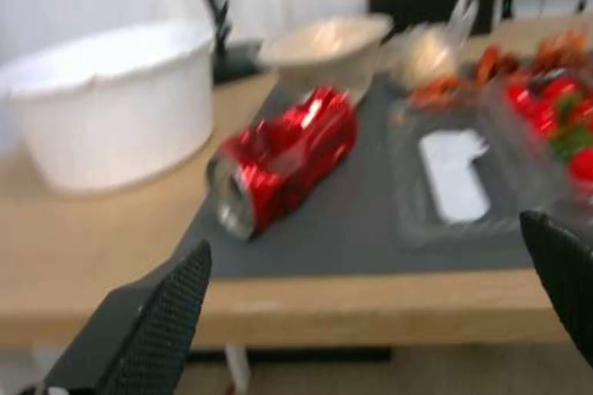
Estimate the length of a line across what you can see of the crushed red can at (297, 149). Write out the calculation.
Actual size ~ 14.3 cm
Edge pixels: (213, 206), (354, 111)
Apparent size = sqrt((354 - 213)**2 + (206 - 111)**2) = 170 px
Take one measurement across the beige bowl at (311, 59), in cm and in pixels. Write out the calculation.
Actual size ~ 14.4 cm
Edge pixels: (258, 59), (377, 59)
Apparent size = 377 - 258 = 119 px
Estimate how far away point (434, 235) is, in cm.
26.5
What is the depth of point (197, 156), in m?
0.445
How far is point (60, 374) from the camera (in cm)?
7.2
